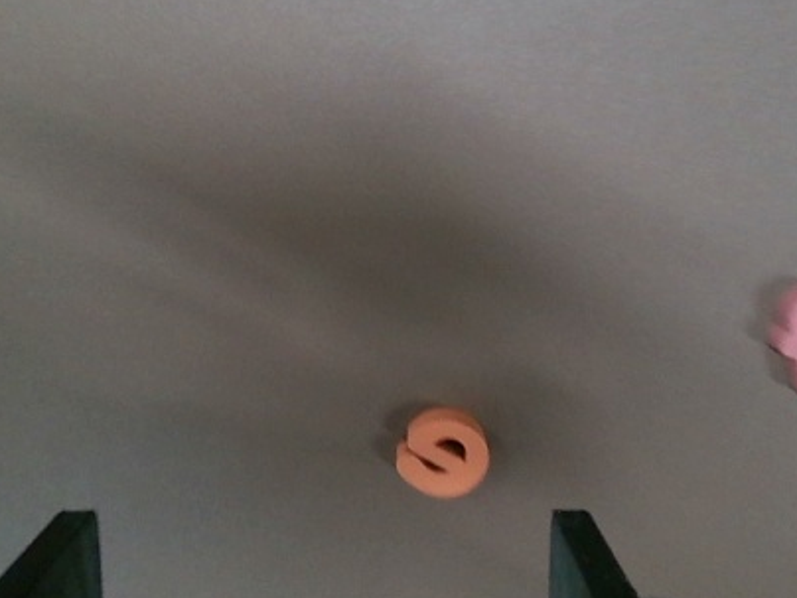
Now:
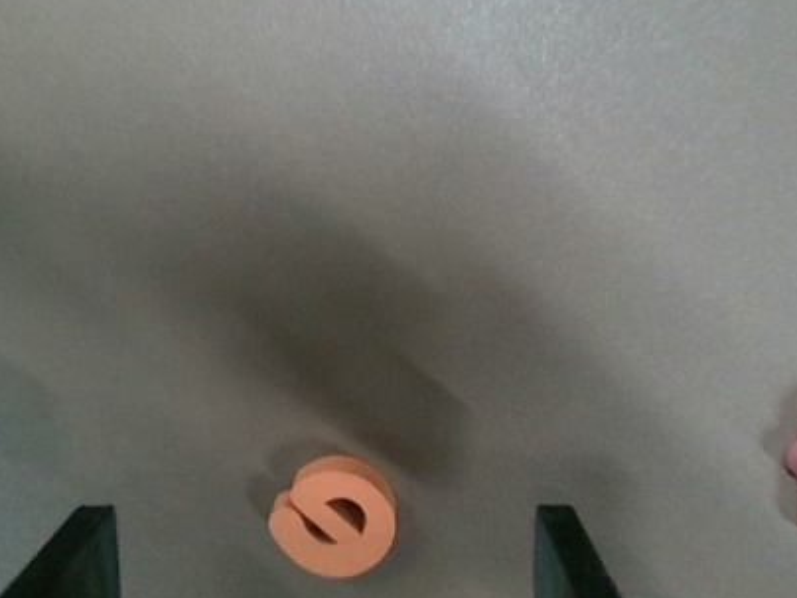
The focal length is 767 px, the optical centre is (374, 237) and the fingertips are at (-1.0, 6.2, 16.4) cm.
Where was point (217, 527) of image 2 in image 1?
[358, 477]
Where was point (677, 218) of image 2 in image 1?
[632, 157]
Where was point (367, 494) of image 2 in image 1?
[463, 432]
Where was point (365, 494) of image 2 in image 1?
[462, 432]
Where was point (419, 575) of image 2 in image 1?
[517, 483]
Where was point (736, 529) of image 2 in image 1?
[744, 400]
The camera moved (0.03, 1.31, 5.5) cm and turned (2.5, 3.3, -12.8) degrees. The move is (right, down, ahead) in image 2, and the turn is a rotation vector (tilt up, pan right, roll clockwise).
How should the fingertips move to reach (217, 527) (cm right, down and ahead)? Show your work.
Same point in image 1: (358, 477)
Lens distortion: small
Without the rotation = (358, 477) rotated by (-2.5, -3.3, 12.8) degrees = (256, 501)
Disparity in x = 256 - 217 = 39 px
Pixels from centre = 256 - 374 = -118 px
Depth = (focal length × move right - pixels from centre × move ahead) / disparity = (767 × 0.03 - (-118) × 5.5) / 39 = (23.01 - (-649)) / 39 = 672.01 / 39 = 17.2 cm
Right of the camera = (x - centre x) × depth / focal length = (217 - 374) × 17.2 / 767 = -3.5 cm
Down from the camera = (y - centre y) × depth / focal length = (527 - 237) × 17.2 / 767 = 6.5 cm
Offset = (right, down, depth) - fingertips = (-3.5, 6.5, 17.2) - (-1.0, 6.2, 16.4) = (-2.5, 0.3, 0.8) cm
Is that point where the fingertips would close? maybe
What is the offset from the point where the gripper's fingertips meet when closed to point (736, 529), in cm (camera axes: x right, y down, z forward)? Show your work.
Same point in image 1: (744, 400)
Lens distortion: small
Without the rotation = (744, 400) rotated by (-2.5, -3.3, 12.8) degrees = (648, 503)
Disparity in x = 648 - 736 = -88 px
Pixels from centre = 648 - 374 = 274 px
Depth = (focal length × move right - pixels from centre × move ahead) / disparity = (767 × 0.03 - 274 × 5.5) / (-88) = (23.01 - 1507) / (-88) = -1483.99 / (-88) = 16.9 cm
Right of the camera = (x - centre x) × depth / focal length = (736 - 374) × 16.9 / 767 = 8.0 cm
Down from the camera = (y - centre y) × depth / focal length = (529 - 237) × 16.9 / 767 = 6.4 cm
Offset = (right, down, depth) - fingertips = (8.0, 6.4, 16.9) - (-1.0, 6.2, 16.4) = (9.0, 0.2, 0.5) cm
Is that point where the fingertips would close? no
